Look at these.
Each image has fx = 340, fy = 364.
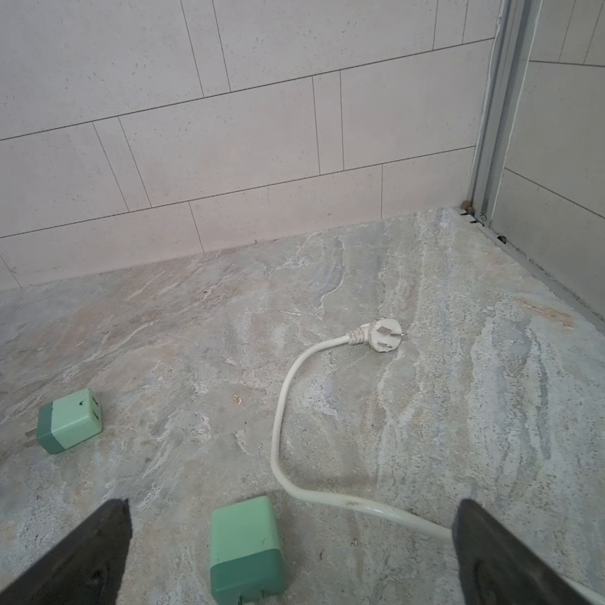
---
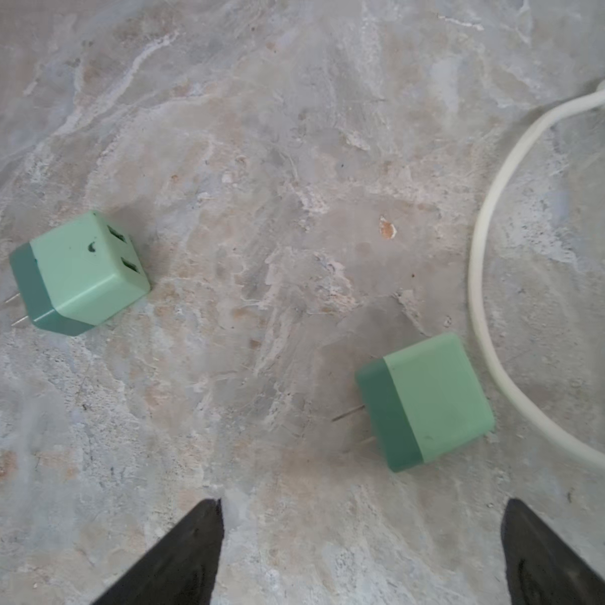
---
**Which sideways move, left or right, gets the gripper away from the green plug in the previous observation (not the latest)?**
Right.

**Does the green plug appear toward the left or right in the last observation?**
Left.

